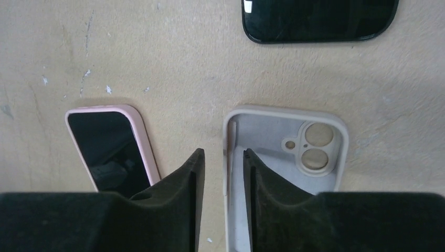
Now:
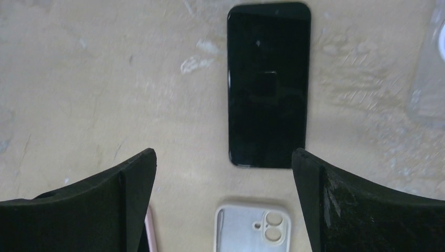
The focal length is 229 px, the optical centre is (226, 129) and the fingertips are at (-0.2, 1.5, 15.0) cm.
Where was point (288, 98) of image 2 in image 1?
out of view
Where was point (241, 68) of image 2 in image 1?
out of view
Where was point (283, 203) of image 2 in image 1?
[337, 110]
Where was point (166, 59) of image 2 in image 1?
out of view
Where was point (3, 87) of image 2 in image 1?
out of view
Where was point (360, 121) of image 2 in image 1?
out of view
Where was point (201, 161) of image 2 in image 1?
[200, 39]
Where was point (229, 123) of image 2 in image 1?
out of view
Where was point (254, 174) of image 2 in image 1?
[289, 58]
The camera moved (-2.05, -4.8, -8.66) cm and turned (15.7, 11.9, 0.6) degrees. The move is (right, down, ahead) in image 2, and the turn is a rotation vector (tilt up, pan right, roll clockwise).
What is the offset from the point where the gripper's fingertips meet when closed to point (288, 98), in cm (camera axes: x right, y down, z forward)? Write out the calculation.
In image 1: out of view, so can't triangulate
Estimated depth ≈ 20.6 cm
Right of the camera = (x − centre x) × depth ÷ focal length = (288 − 226) × 20.6 ÷ 229 = 5.6 cm
Down from the camera = (y − centre y) × depth ÷ focal length = (98 − 129) × 20.6 ÷ 229 = -2.8 cm
From the fingertips = (right, down, depth) − fingertips = (5.6, -2.8, 20.6) − (-0.2, 1.5, 15.0) = (5.8, -4.3, 5.6) cm
Would closing now pinch that exact spot? no
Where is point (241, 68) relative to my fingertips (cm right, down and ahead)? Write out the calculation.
In image 1: out of view, so can't triangulate
Estimated depth ≈ 20.7 cm
Right of the camera = (x − centre x) × depth ÷ focal length = (241 − 226) × 20.7 ÷ 229 = 1.4 cm
Down from the camera = (y − centre y) × depth ÷ focal length = (68 − 129) × 20.7 ÷ 229 = -5.5 cm
From the fingertips = (right, down, depth) − fingertips = (1.4, -5.5, 20.7) − (-0.2, 1.5, 15.0) = (1.6, -7.0, 5.7) cm
Would closing now pinch that exact spot? no
